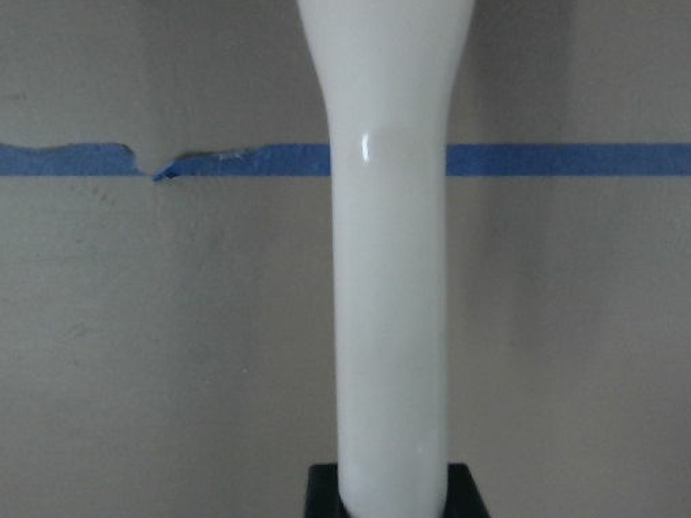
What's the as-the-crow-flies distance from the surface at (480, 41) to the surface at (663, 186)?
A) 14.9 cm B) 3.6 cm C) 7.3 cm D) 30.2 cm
C
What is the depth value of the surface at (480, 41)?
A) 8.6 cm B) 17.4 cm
B
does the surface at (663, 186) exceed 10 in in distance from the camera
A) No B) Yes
A
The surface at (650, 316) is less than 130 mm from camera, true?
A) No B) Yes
A
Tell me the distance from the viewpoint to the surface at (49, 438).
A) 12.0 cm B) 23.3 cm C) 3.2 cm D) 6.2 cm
B
